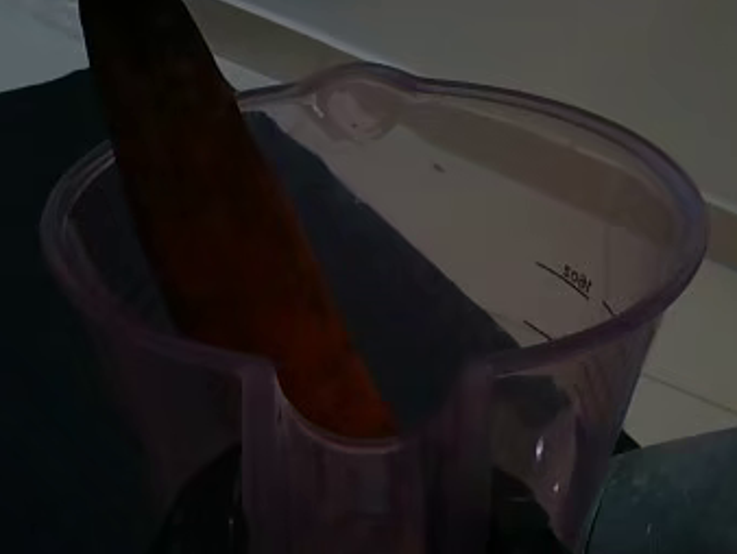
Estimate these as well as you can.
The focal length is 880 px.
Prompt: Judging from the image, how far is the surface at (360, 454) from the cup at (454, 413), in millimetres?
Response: I get 10mm.

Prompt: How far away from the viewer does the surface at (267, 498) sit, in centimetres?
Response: Maybe 8.5cm.

